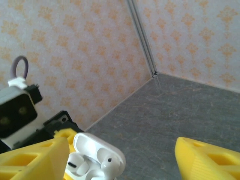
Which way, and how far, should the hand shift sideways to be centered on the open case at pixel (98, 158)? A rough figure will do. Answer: left by 2 cm
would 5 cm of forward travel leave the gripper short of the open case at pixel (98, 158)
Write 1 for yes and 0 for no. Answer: 0
